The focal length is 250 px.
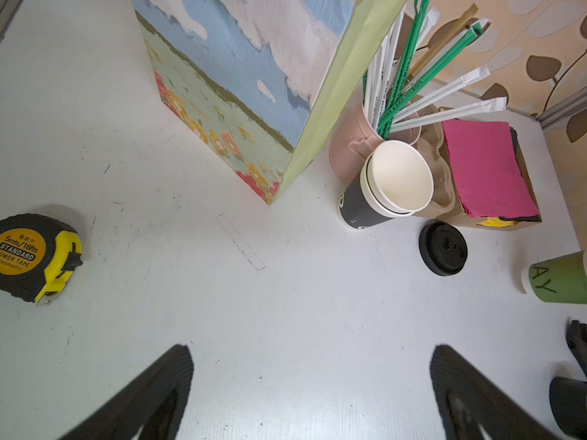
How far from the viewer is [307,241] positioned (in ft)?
1.20

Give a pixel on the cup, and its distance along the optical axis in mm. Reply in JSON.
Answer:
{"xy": [563, 280], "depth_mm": 367}

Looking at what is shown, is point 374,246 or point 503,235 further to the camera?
point 503,235

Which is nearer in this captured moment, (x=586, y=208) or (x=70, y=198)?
(x=70, y=198)

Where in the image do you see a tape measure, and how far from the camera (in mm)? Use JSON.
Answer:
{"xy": [24, 255], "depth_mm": 254}

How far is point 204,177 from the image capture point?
1.165 ft

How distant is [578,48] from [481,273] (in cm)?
54.4

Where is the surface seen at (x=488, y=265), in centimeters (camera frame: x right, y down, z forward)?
(37.6, 8.2, 44.3)

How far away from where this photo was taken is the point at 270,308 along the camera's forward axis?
326 mm

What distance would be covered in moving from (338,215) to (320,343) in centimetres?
17.7

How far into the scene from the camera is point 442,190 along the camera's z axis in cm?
38.6

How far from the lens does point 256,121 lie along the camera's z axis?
24.2cm

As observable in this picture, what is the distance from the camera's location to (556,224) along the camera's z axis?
21.05 inches

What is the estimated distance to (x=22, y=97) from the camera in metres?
0.33

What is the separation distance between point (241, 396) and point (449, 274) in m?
0.36

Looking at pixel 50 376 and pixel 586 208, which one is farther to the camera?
pixel 586 208

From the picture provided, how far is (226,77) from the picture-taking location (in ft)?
0.76

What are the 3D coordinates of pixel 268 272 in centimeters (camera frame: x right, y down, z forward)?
(-3.2, 6.8, 33.9)

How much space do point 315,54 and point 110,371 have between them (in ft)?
1.11
